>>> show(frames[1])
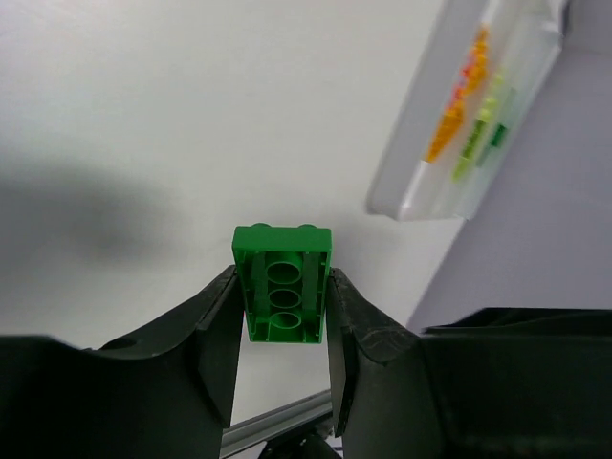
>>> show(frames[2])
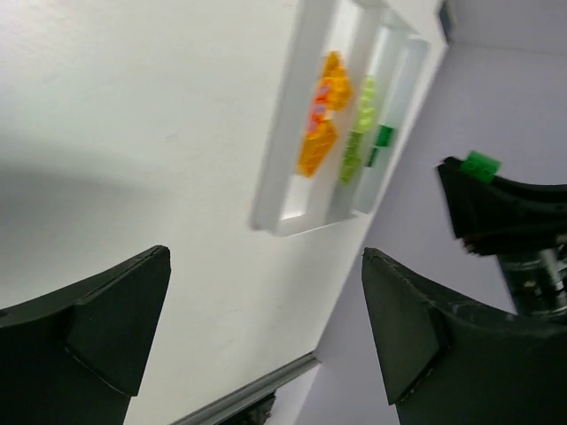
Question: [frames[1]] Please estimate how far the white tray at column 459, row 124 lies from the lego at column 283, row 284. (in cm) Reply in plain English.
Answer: About 34.9 cm apart.

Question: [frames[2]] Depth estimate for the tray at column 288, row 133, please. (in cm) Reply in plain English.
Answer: Close to 34.7 cm.

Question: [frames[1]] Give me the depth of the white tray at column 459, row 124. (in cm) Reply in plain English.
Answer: Somewhere near 40.4 cm.

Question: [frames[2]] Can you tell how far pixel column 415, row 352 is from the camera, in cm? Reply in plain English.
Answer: About 9.2 cm.

